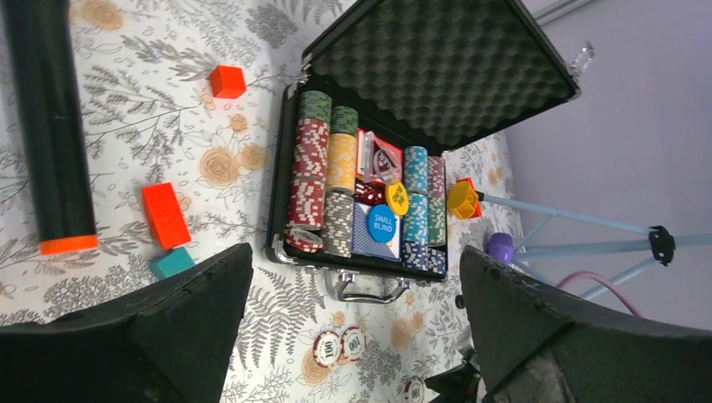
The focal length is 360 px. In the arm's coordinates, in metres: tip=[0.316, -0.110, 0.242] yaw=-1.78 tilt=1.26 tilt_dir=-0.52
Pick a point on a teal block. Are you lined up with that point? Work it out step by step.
Teal block: pixel (176, 262)
Going straight down, the gripper lands at: (170, 277)
Offset right in the image ≈ -0.003 m
Offset up in the image ≈ 0.012 m
Image right, in the arm's axes = (cos(yaw), sin(yaw)) = (cos(-1.78), sin(-1.78)) = (-0.208, -0.978)
Image up, in the arm's axes = (-sin(yaw), cos(yaw)) = (0.978, -0.208)
Move = offset right × image right + offset up × image up = -0.003 × (-0.208, -0.978) + 0.012 × (0.978, -0.208) = (0.012, 0.000) m
Target = tip + move = (0.316, -0.110) + (0.012, 0.000) = (0.328, -0.110) m
Distance to move = √(0.012² + 0.000²) = 0.012 m
Lined up (within 0.02 m)? 0.012 < 0.02, so yes
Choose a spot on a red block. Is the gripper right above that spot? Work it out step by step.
Red block: pixel (164, 214)
Going straight down, the gripper lands at: (170, 277)
Offset right in the image ≈ -0.016 m
Offset up in the image ≈ 0.051 m
Image right, in the arm's axes = (cos(yaw), sin(yaw)) = (cos(-1.78), sin(-1.78)) = (-0.208, -0.978)
Image up, in the arm's axes = (-sin(yaw), cos(yaw)) = (0.978, -0.208)
Move = offset right × image right + offset up × image up = -0.016 × (-0.208, -0.978) + 0.051 × (0.978, -0.208) = (0.053, 0.005) m
Target = tip + move = (0.316, -0.110) + (0.053, 0.005) = (0.369, -0.105) m
Distance to move = √(0.053² + 0.005²) = 0.053 m
Lined up (within 0.02 m)? 0.053 ≥ 0.02, so no
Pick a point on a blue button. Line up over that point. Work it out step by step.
Blue button: pixel (381, 217)
Going straight down, the gripper lands at: (170, 277)
Offset right in the image ≈ 0.234 m
Offset up in the image ≈ 0.086 m
Image right, in the arm's axes = (cos(yaw), sin(yaw)) = (cos(-1.78), sin(-1.78)) = (-0.208, -0.978)
Image up, in the arm's axes = (-sin(yaw), cos(yaw)) = (0.978, -0.208)
Move = offset right × image right + offset up × image up = 0.234 × (-0.208, -0.978) + 0.086 × (0.978, -0.208) = (0.035, -0.247) m
Target = tip + move = (0.316, -0.110) + (0.035, -0.247) = (0.351, -0.357) m
Distance to move = √(0.035² + (-0.247)²) = 0.249 m
Already lined up (within 0.02 m)? 0.249 ≥ 0.02, so no
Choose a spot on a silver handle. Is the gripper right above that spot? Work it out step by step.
Silver handle: pixel (347, 277)
Going straight down, the gripper lands at: (170, 277)
Offset right in the image ≈ 0.180 m
Offset up in the image ≈ 0.008 m
Image right, in the arm's axes = (cos(yaw), sin(yaw)) = (cos(-1.78), sin(-1.78)) = (-0.208, -0.978)
Image up, in the arm's axes = (-sin(yaw), cos(yaw)) = (0.978, -0.208)
Move = offset right × image right + offset up × image up = 0.180 × (-0.208, -0.978) + 0.008 × (0.978, -0.208) = (-0.030, -0.178) m
Target = tip + move = (0.316, -0.110) + (-0.030, -0.178) = (0.286, -0.288) m
Distance to move = √((-0.030)² + (-0.178)²) = 0.181 m
Lined up (within 0.02 m)? 0.181 ≥ 0.02, so no
